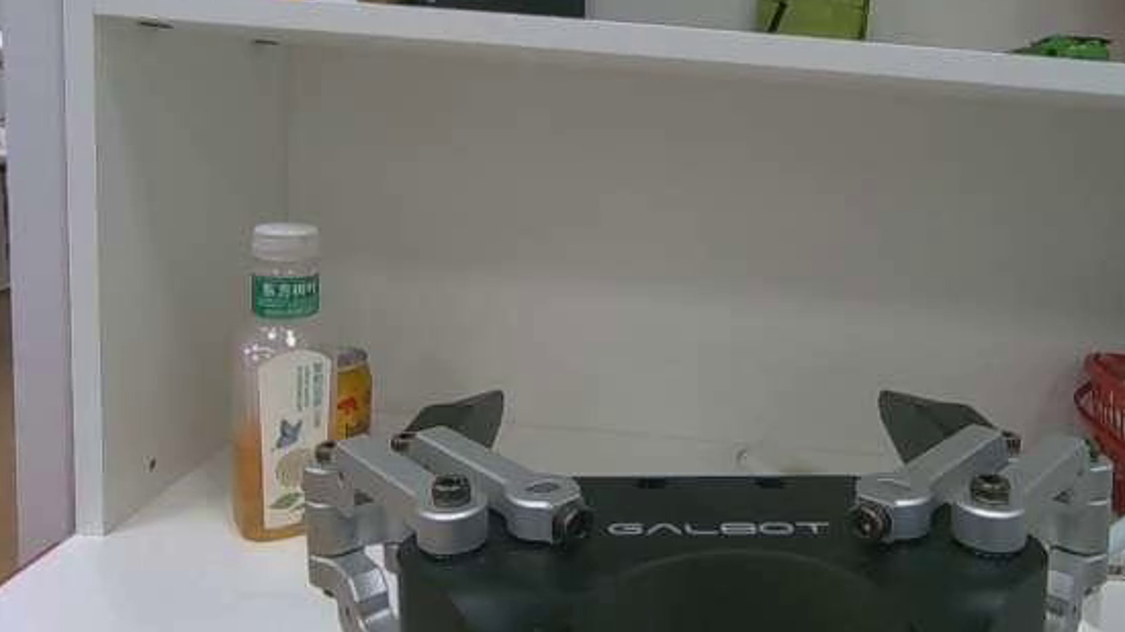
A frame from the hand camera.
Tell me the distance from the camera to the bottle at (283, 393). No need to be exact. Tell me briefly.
About 505 millimetres from the camera.
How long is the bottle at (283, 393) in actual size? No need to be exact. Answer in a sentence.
It's 204 millimetres long.
